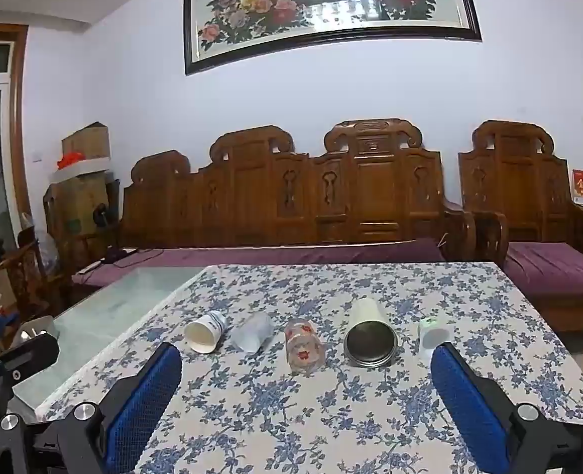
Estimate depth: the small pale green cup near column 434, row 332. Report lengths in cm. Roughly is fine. 47
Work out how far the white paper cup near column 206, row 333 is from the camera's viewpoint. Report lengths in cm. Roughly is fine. 57
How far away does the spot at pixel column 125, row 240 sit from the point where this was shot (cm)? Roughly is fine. 210
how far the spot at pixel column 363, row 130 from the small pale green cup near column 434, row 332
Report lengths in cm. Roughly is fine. 132
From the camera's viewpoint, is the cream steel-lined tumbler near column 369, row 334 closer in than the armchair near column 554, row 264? Yes
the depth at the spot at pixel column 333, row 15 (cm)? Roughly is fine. 146
